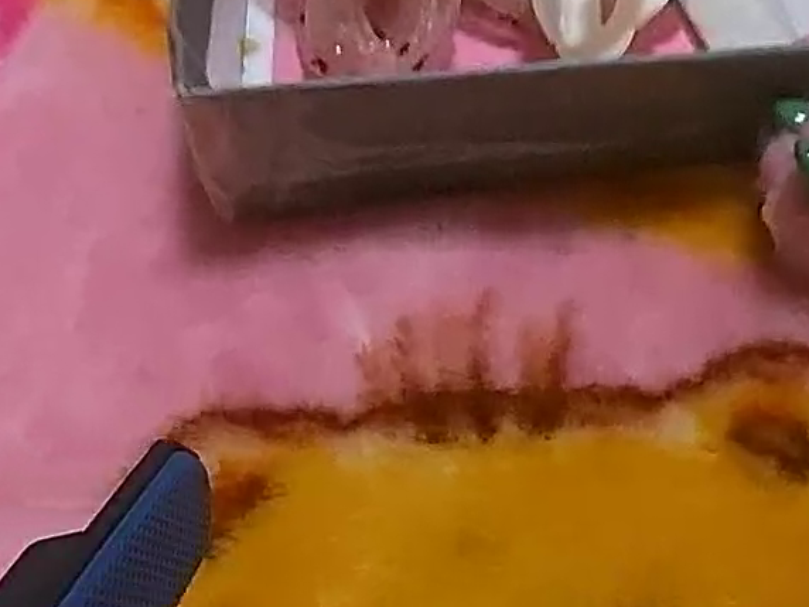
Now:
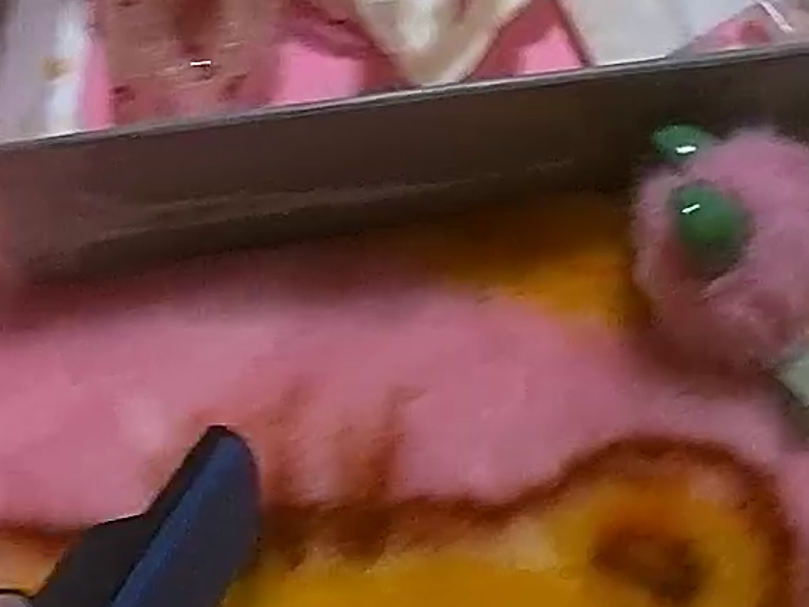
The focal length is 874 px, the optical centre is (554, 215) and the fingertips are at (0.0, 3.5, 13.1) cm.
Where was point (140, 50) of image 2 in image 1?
[340, 29]
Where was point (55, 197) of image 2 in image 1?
[282, 137]
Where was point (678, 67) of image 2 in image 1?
[791, 53]
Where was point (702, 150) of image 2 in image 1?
out of view
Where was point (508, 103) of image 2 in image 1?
[660, 76]
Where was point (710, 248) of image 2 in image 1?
out of view
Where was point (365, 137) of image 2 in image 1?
[548, 98]
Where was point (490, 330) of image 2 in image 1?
[639, 261]
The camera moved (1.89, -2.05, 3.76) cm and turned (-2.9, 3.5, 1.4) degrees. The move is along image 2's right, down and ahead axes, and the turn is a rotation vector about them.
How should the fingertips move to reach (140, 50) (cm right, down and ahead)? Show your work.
In image 1: (340, 29)
Lens distortion: too large to triangulate
Depth: about 16.6 cm
Right of the camera: about -8.7 cm
Down from the camera: about -3.5 cm
From the fingertips = (right, down, depth) - fingertips = (-8.7, -3.5, 16.6) - (0.0, 3.5, 13.1) = (-8.7, -7.0, 3.5) cm
Is that point where the fingertips would close? no
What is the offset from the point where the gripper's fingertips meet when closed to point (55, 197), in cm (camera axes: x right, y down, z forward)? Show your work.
In image 1: (282, 137)
Lens distortion: too large to triangulate
Depth: about 13.2 cm
Right of the camera: about -8.5 cm
Down from the camera: about -0.3 cm
From the fingertips = (right, down, depth) - fingertips = (-8.5, -0.3, 13.2) - (0.0, 3.5, 13.1) = (-8.5, -3.8, 0.1) cm
Is that point where the fingertips would close? no
